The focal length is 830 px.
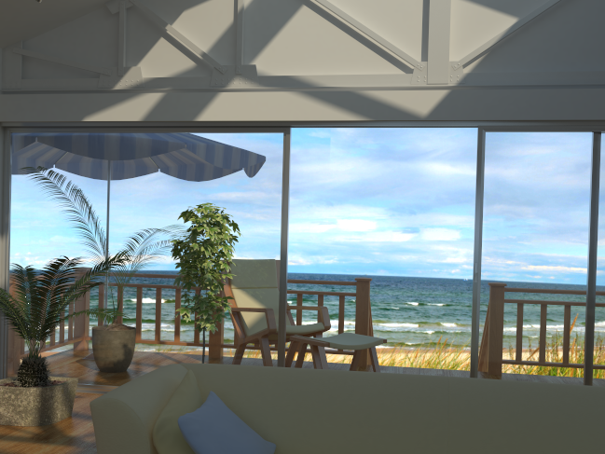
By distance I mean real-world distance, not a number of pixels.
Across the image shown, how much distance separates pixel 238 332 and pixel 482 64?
249 centimetres

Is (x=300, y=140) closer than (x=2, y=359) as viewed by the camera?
No

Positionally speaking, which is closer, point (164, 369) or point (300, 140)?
point (164, 369)

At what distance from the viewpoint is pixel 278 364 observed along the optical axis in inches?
230

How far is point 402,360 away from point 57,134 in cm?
744

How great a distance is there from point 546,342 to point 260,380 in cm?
280

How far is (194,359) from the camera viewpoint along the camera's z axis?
595 cm

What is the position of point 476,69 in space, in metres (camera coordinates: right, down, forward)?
(1.16, -1.05, 5.67)

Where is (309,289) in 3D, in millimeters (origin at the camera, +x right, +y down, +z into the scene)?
(106, 928, 12277)

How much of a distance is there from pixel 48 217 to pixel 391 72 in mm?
2738

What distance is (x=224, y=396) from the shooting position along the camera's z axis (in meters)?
3.35

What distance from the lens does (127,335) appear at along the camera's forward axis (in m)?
6.02

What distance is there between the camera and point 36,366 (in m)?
5.04

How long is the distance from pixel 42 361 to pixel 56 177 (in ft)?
5.29

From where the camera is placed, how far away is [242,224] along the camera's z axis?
591cm

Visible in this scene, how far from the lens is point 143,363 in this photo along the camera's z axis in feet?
19.7

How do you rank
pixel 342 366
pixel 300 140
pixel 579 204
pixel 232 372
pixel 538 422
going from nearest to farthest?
pixel 538 422
pixel 232 372
pixel 579 204
pixel 342 366
pixel 300 140

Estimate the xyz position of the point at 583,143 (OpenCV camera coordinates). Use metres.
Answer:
(1.82, -0.54, 5.54)

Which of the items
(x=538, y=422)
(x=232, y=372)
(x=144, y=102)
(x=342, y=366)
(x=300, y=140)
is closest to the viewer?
(x=538, y=422)

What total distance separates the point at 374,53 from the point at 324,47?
0.35 metres

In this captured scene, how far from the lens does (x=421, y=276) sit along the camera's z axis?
40.1 ft

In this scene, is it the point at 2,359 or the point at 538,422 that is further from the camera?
the point at 2,359

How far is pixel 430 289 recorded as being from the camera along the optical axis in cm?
1219
